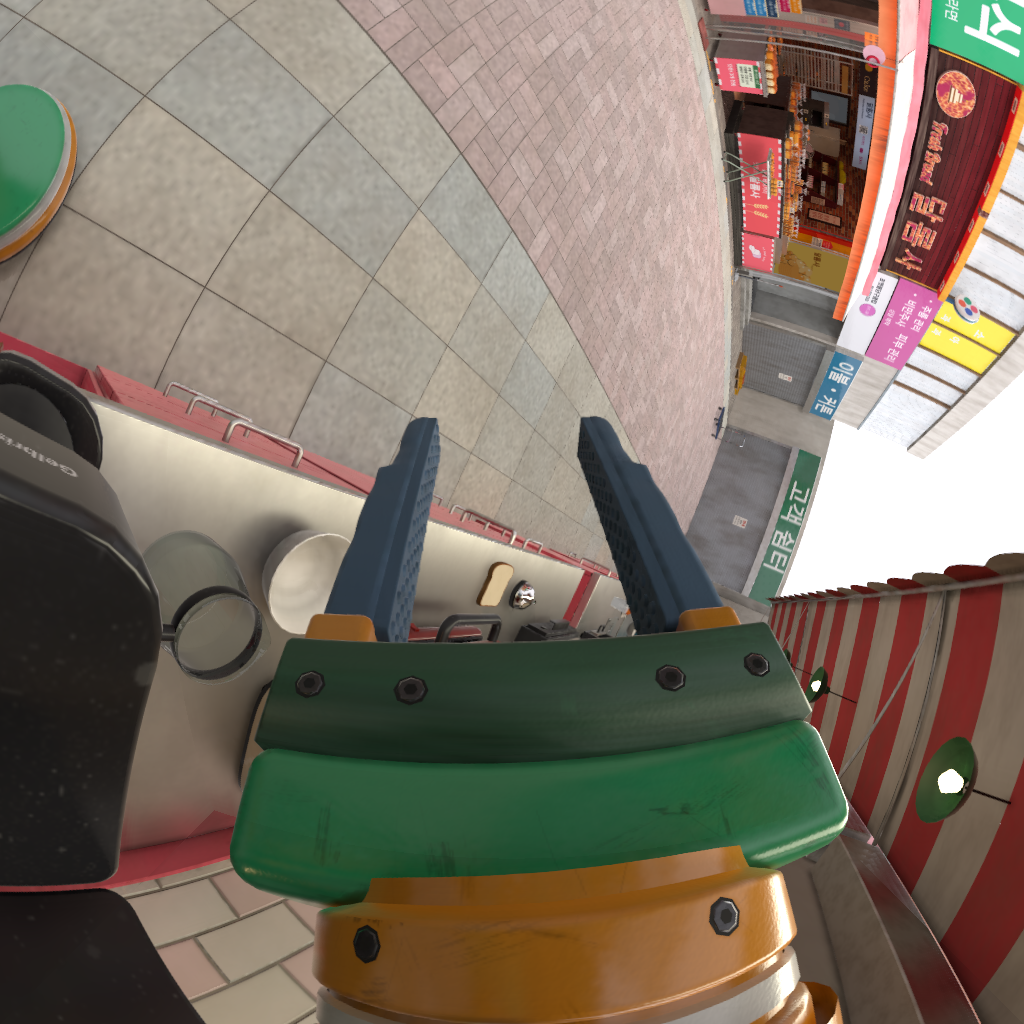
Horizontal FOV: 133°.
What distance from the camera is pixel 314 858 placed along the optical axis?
1.37 inches

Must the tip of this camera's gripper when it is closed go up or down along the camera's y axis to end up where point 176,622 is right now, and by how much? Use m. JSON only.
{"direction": "down", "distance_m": 0.126}

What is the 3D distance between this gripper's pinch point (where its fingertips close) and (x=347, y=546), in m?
0.445

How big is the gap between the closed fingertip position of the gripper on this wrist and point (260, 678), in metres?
0.594

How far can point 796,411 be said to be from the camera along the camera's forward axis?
12.014m

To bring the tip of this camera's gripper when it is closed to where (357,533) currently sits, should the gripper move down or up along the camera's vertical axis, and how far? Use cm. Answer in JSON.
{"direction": "down", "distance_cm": 3.4}

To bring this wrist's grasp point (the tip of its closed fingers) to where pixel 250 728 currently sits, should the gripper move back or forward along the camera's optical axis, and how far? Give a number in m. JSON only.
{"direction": "forward", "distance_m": 0.365}

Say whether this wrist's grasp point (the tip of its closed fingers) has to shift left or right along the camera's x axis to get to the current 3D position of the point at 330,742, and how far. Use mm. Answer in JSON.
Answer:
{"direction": "left", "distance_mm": 22}

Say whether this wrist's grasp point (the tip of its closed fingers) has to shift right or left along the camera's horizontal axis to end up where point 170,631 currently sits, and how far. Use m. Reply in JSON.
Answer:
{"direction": "left", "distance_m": 0.296}

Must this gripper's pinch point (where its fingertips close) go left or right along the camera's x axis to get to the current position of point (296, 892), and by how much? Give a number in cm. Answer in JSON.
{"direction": "left", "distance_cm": 2.3}

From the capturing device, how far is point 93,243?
569 millimetres

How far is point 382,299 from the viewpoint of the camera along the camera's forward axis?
4.678ft

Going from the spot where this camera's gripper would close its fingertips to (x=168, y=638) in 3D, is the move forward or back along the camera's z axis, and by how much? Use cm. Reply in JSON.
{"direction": "forward", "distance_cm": 12.5}

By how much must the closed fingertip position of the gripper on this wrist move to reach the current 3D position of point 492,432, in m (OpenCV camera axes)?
(-0.103, -0.397, 2.172)

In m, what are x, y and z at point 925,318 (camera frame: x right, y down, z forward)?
(8.318, -3.893, 5.458)

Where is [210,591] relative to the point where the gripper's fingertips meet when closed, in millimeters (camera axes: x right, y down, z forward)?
(-269, 100, 162)

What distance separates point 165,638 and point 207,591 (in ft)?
0.197

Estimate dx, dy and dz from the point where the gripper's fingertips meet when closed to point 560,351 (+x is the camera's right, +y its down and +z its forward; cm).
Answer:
(30.3, -97.0, 244.7)
